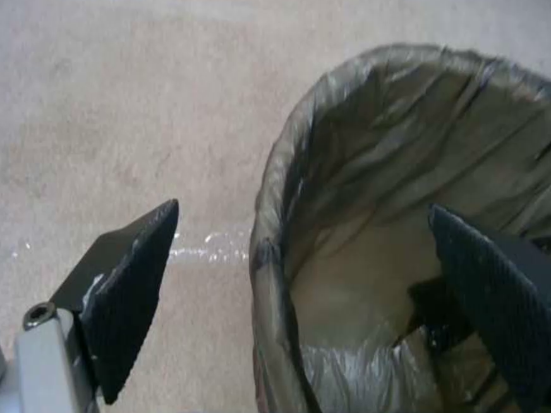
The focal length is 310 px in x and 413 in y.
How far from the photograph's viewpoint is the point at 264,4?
60.7 centimetres

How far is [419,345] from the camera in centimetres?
35.5

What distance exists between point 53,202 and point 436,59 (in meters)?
0.404

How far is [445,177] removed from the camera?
241 mm

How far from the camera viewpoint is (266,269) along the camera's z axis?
0.392ft

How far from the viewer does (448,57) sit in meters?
0.192

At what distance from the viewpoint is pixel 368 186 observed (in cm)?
25.5

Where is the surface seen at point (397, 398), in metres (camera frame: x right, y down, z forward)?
(0.140, 0.166, 0.355)

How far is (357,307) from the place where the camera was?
0.351 metres

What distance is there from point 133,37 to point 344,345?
47.9 cm

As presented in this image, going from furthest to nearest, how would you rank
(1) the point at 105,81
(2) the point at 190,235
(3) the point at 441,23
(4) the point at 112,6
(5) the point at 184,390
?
1. (3) the point at 441,23
2. (4) the point at 112,6
3. (1) the point at 105,81
4. (2) the point at 190,235
5. (5) the point at 184,390

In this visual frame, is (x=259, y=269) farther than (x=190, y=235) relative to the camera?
No

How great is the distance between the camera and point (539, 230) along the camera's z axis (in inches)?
8.75

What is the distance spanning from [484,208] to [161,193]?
347mm

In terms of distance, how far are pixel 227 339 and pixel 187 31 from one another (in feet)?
1.320

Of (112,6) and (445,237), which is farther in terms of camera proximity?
(112,6)

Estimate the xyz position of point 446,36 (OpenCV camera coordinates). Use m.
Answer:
(0.365, -0.273, 0.670)

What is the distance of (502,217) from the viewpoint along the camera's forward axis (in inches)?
9.36

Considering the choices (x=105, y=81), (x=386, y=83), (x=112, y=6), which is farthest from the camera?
(x=112, y=6)

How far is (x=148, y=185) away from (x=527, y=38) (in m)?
0.854

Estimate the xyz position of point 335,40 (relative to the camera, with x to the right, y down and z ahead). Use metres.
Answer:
(0.115, -0.240, 0.600)

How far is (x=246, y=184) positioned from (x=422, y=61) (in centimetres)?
28.0

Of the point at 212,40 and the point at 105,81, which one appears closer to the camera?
the point at 105,81
